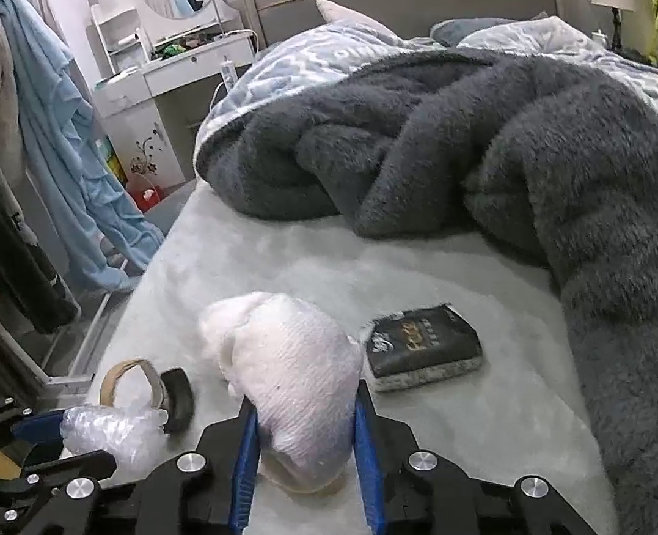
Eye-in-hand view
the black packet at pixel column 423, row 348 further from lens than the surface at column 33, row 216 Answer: Nope
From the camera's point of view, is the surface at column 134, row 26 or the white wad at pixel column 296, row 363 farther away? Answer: The surface at column 134, row 26 is the more distant one.
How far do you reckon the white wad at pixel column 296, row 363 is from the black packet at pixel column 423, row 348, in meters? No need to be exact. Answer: approx 0.13 m
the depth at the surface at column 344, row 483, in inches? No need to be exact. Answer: 7 in.
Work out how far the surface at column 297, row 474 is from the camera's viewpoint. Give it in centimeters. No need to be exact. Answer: It's roughly 10 cm from the lens.
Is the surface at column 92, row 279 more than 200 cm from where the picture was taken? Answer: Nope
